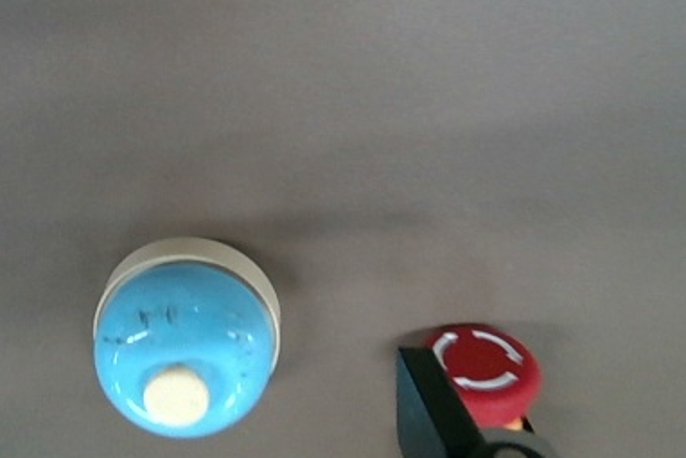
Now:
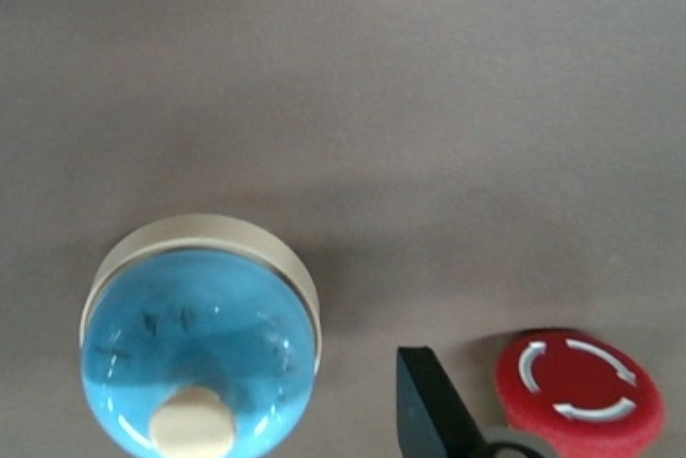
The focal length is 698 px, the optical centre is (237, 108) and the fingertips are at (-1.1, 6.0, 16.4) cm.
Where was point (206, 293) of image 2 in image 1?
[187, 296]
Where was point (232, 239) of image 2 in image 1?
[209, 255]
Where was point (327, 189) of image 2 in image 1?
[290, 210]
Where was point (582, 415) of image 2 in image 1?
[476, 386]
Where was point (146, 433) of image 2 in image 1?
[141, 404]
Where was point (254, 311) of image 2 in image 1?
[223, 309]
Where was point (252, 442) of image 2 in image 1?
[223, 411]
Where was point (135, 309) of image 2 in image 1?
[133, 308]
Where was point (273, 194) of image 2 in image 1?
[247, 214]
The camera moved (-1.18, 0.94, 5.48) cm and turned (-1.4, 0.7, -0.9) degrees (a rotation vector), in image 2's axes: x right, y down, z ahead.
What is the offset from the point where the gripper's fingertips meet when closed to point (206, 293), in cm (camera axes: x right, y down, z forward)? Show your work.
Same point in image 1: (187, 296)
Lens distortion: small
With the camera's turn undone = (187, 296) rotated by (1.4, -0.7, 0.9) degrees = (176, 277)
Disparity in x = 176 - 206 = -30 px
Pixels from centre = 176 - 237 = -61 px
Depth = (focal length * move right - pixels from centre * move ahead) / disparity = (698 * (-1.18) - (-61) * 5.48) / (-30) = (-823.64 - (-334.28)) / (-30) = -489.36 / (-30) = 16.3 cm
Right of the camera = (x - centre x) * depth / focal length = (206 - 237) * 16.3 / 698 = -0.7 cm
Down from the camera = (y - centre y) * depth / focal length = (293 - 108) * 16.3 / 698 = 4.3 cm
From the fingertips = (right, down, depth) - fingertips = (-0.7, 4.3, 16.3) - (-1.1, 6.0, 16.4) = (0.4, -1.7, -0.1) cm
Between the fingers? maybe
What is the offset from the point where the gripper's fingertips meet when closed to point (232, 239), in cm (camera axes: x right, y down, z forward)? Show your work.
Same point in image 1: (209, 255)
Lens distortion: small
With the camera's turn undone = (209, 255) rotated by (1.4, -0.7, 0.9) degrees = (198, 237)
Disparity in x = 198 - 232 = -34 px
Pixels from centre = 198 - 237 = -39 px
Depth = (focal length * move right - pixels from centre * move ahead) / disparity = (698 * (-1.18) - (-39) * 5.48) / (-34) = (-823.64 - (-213.72)) / (-34) = -609.92 / (-34) = 17.9 cm
Right of the camera = (x - centre x) * depth / focal length = (232 - 237) * 17.9 / 698 = -0.1 cm
Down from the camera = (y - centre y) * depth / focal length = (239 - 108) * 17.9 / 698 = 3.4 cm
From the fingertips = (right, down, depth) - fingertips = (-0.1, 3.4, 17.9) - (-1.1, 6.0, 16.4) = (1.0, -2.6, 1.5) cm
Between the fingers? no
